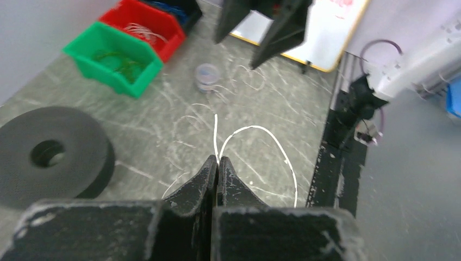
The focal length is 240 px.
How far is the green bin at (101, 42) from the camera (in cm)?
57.3
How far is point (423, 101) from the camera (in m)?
0.762
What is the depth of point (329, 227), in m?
0.032
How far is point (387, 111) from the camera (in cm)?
71.1
